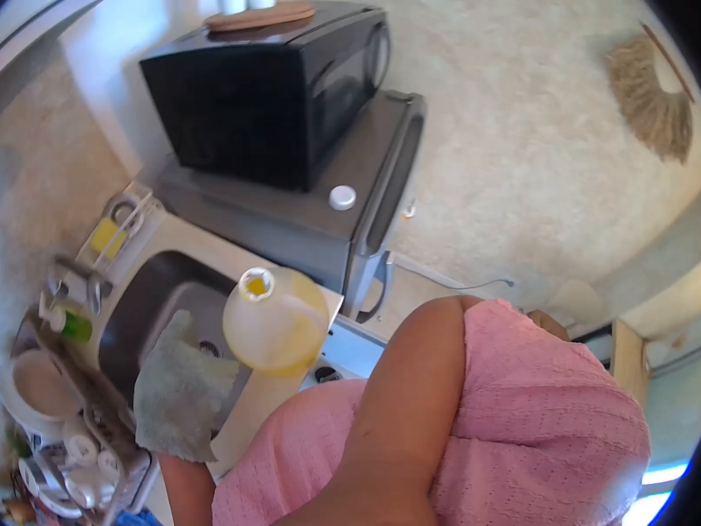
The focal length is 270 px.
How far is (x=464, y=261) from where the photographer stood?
1322 mm

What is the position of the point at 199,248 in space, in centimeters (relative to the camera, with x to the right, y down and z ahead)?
(-33.2, -3.4, 53.1)

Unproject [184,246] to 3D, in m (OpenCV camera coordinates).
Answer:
(-0.375, -0.039, 0.528)

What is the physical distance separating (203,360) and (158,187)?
1.409 feet

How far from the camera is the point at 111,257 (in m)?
0.432

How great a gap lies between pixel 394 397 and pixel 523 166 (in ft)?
3.030

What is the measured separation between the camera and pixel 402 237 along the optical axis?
142.9 cm

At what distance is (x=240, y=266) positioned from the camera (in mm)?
546

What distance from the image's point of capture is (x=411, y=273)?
152.7 centimetres

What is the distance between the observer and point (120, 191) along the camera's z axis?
474mm

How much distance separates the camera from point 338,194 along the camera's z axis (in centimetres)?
42.2

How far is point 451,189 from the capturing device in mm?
1010

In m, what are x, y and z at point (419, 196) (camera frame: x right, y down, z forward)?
(0.301, -0.287, 1.115)

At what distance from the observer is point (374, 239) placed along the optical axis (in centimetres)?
43.5
